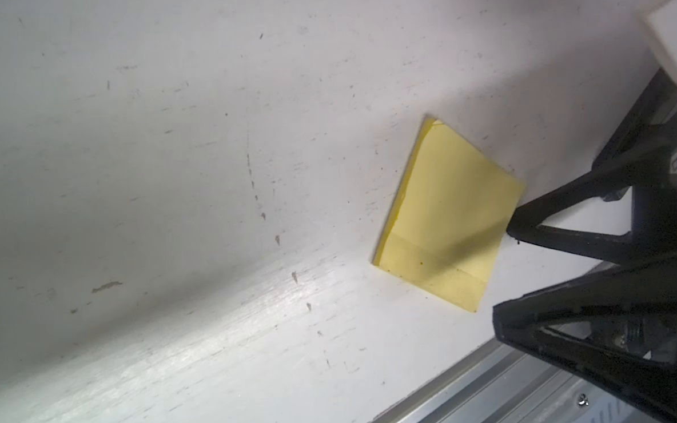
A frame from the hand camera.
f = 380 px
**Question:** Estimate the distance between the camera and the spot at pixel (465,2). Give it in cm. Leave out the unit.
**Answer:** 21.6

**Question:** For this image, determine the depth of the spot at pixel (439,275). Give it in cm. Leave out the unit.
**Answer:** 21.9

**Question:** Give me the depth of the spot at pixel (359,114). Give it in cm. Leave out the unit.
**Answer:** 18.8

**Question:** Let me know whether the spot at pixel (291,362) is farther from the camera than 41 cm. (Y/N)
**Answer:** N

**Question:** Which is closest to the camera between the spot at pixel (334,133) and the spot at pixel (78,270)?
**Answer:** spot at pixel (78,270)

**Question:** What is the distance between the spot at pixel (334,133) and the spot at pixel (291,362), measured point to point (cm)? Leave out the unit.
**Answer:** 10.3

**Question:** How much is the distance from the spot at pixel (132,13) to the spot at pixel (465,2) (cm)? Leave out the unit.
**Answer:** 16.4

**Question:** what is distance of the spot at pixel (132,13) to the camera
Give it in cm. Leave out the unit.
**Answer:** 13.8

